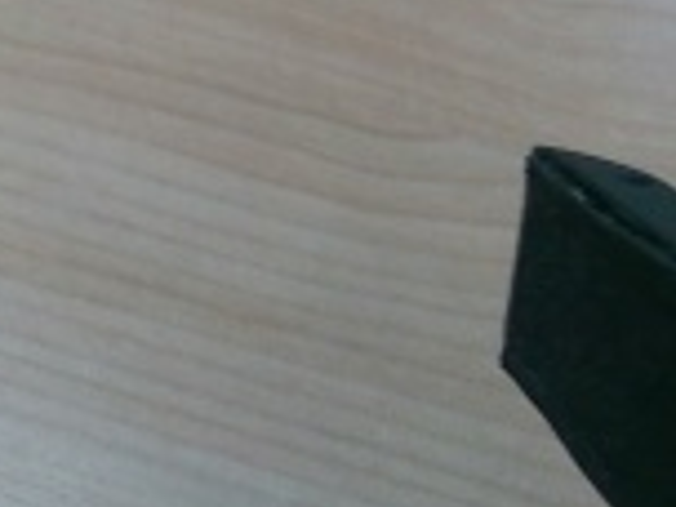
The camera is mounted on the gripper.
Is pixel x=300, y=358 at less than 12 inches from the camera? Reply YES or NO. YES
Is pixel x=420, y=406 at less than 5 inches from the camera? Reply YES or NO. NO
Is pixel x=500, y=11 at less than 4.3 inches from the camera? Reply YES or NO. NO
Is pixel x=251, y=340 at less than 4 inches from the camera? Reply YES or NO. NO
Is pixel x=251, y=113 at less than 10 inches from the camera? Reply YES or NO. YES
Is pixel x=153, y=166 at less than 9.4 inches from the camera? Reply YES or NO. YES
